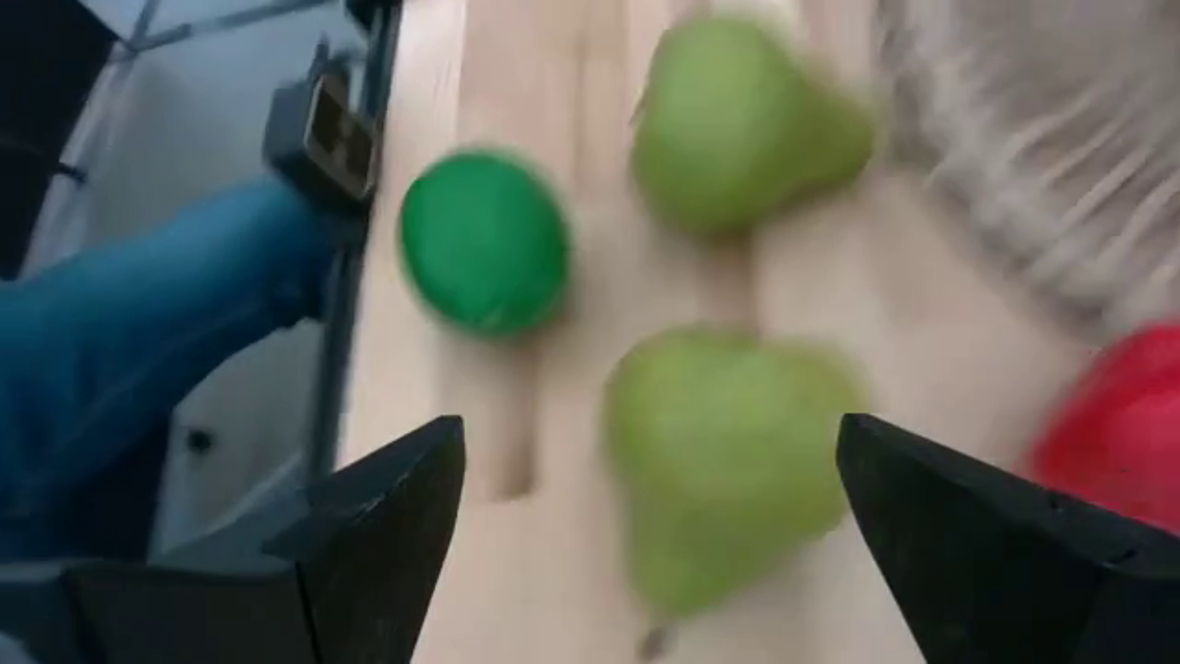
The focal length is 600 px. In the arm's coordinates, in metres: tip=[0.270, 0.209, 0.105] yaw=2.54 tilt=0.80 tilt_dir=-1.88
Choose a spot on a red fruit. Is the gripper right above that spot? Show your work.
Red fruit: at (1109, 450)
Going straight down, the gripper lands at: (689, 480)
Gap right in the picture ≈ 0.102 m
Gap up in the picture ≈ 0.006 m
Picture right, in the arm's axes = (cos(yaw), sin(yaw)) = (cos(2.54), sin(2.54)) = (-0.824, 0.566)
Picture up, in the arm's axes = (-sin(yaw), cos(yaw)) = (-0.566, -0.824)
Move = gap right × picture right + gap up × picture up = 0.102 × (-0.824, 0.566) + 0.006 × (-0.566, -0.824) = (-0.087, 0.053) m
Goal = tip + move = (0.270, 0.209) + (-0.087, 0.053) = (0.183, 0.262) m
Distance to move = √((-0.087)² + 0.053²) = 0.102 m
Lined up (within 0.02 m)? 0.102 ≥ 0.02, so no
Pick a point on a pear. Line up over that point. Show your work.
Pear: at (727, 403)
Going straight down, the gripper lands at: (689, 480)
Gap right in the picture ≈ 0.011 m
Gap up in the picture ≈ 0.019 m
Picture right, in the arm's axes = (cos(yaw), sin(yaw)) = (cos(2.54), sin(2.54)) = (-0.824, 0.566)
Picture up, in the arm's axes = (-sin(yaw), cos(yaw)) = (-0.566, -0.824)
Move = gap right × picture right + gap up × picture up = 0.011 × (-0.824, 0.566) + 0.019 × (-0.566, -0.824) = (-0.020, -0.009) m
Goal = tip + move = (0.270, 0.209) + (-0.020, -0.009) = (0.250, 0.200) m
Distance to move = √((-0.020)² + (-0.009)²) = 0.022 m
Lined up already (within 0.02 m)? 0.022 ≥ 0.02, so no
